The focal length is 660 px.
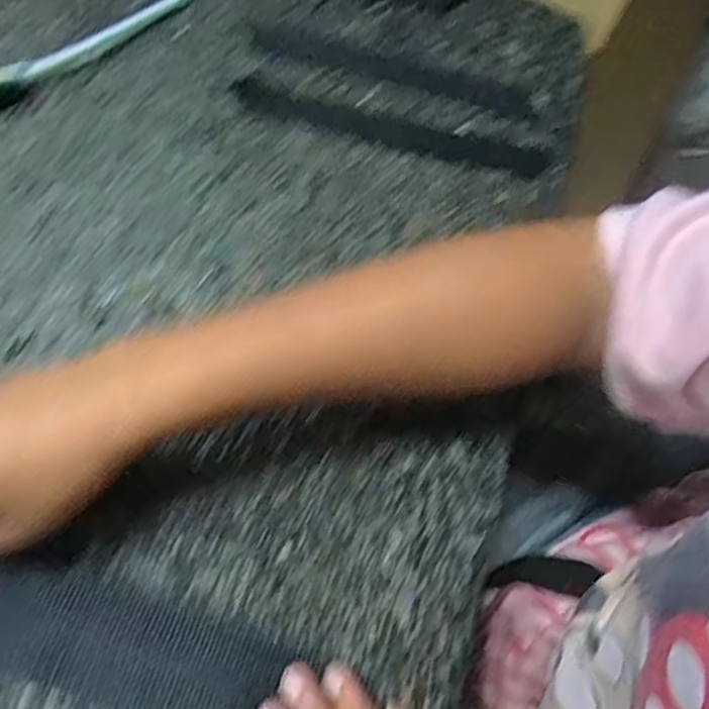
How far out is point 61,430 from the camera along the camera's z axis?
10.22 inches

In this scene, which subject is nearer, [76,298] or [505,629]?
[76,298]

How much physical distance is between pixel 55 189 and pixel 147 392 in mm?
200

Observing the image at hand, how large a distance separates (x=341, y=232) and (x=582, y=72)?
0.235m

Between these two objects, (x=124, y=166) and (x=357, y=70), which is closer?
(x=124, y=166)

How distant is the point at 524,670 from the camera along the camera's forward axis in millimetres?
424

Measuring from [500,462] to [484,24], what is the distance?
324 millimetres

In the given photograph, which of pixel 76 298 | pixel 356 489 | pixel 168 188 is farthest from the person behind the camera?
pixel 168 188

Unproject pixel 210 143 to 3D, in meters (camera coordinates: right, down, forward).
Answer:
(-0.094, -0.137, 0.430)

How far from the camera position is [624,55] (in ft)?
2.189

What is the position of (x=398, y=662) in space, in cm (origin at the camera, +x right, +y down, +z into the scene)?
(2.0, 14.3, 30.7)

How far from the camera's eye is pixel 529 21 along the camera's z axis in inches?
19.04

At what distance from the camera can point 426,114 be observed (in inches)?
18.00

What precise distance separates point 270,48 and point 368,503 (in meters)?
0.328

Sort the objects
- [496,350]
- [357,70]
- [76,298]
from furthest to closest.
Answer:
[357,70]
[76,298]
[496,350]

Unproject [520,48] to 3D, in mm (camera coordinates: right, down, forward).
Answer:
(120, -222, 479)

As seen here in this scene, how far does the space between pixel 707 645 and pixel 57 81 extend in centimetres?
47.1

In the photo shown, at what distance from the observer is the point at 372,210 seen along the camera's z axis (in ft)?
1.359

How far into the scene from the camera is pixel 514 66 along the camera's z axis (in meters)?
0.475

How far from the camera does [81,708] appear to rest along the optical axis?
0.291 metres

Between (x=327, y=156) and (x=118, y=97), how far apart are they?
0.143 meters

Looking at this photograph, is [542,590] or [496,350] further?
[542,590]

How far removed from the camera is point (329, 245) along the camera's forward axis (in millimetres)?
403
